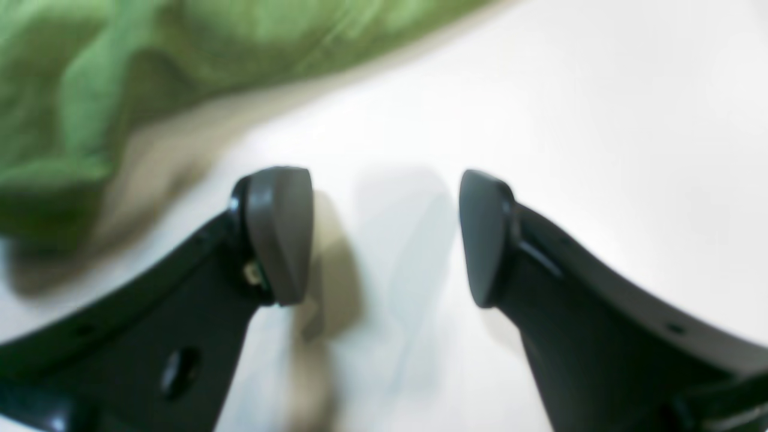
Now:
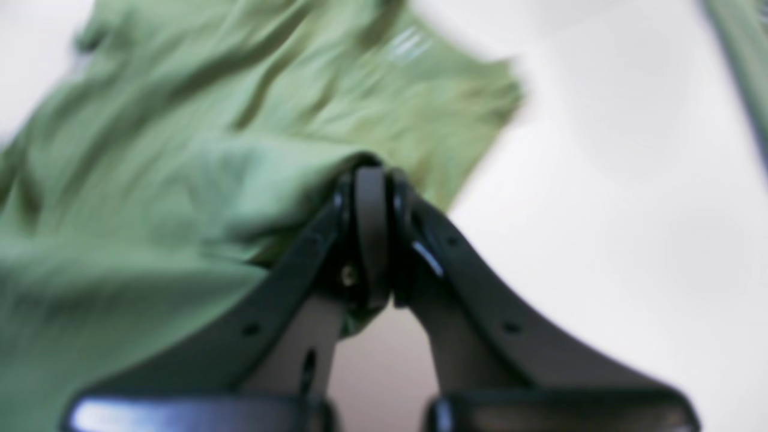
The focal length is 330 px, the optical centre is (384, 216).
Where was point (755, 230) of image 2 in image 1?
out of view
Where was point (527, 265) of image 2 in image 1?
[627, 158]
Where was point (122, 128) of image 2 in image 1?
out of view
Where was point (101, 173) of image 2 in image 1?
out of view
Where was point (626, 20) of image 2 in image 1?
out of view
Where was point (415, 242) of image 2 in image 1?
on the gripper
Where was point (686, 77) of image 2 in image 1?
out of view
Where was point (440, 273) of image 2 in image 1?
on the gripper
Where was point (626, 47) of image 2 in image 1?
out of view
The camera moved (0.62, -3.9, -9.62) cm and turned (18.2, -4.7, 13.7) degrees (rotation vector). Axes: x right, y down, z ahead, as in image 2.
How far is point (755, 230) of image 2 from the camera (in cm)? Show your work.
Same point in image 1: out of view, so can't triangulate
Depth by eye ~ 22.3 cm
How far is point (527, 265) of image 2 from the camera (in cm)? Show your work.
Same point in image 1: (627, 158)
Lens distortion: small
Corrected for the turn = (627, 158) rotated by (-18.2, 4.7, -13.7) degrees = (653, 201)
Parallax in x = 653 - 527 = 126 px
Pixels from centre = 653 - 384 = 269 px
Depth = (focal length * move right - pixels from centre * move ahead) / parallax = (330 * 0.62 - 269 * (-9.62)) / 126 = (204.6 - (-2587.78)) / 126 = 2792.38 / 126 = 22.2 cm
